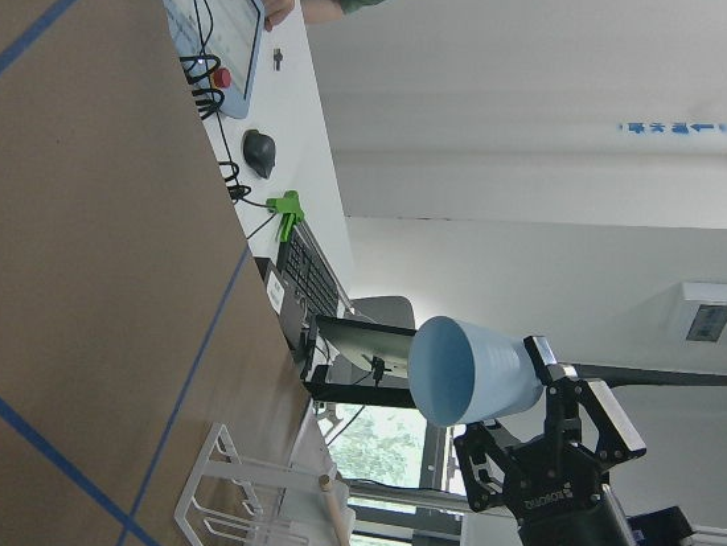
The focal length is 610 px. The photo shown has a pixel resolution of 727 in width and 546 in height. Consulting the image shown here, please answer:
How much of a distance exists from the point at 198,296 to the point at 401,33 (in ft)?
7.224

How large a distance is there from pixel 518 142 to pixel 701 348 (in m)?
1.237

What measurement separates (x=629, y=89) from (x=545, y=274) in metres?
0.862

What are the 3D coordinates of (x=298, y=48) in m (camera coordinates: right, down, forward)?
(-0.140, -0.479, 1.317)

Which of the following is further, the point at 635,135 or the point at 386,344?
the point at 635,135

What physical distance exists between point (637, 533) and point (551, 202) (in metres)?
2.060

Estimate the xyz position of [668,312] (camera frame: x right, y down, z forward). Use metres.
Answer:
(1.269, 0.166, 2.605)

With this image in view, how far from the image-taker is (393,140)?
8.693 ft

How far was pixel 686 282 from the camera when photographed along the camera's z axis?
245.0 centimetres

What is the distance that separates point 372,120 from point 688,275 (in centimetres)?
144.5

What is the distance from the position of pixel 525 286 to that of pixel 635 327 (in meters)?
0.534

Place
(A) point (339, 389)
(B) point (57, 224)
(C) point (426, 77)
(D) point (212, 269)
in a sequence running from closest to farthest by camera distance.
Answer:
(B) point (57, 224) < (D) point (212, 269) < (A) point (339, 389) < (C) point (426, 77)

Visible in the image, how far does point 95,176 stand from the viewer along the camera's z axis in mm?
537

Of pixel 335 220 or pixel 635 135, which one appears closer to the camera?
pixel 335 220

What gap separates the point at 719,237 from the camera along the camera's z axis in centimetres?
225.3

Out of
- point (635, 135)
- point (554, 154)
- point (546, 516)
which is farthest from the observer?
point (554, 154)

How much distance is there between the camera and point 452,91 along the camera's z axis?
9.181 feet

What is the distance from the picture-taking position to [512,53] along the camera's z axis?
2.616 m

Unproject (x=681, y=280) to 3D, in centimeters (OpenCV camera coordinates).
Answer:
(124.4, 3.2, 245.0)

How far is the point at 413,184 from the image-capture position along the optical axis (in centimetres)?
259.4

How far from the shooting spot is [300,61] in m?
1.331

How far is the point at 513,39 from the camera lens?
2.565 metres

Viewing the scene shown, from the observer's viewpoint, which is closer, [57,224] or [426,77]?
[57,224]
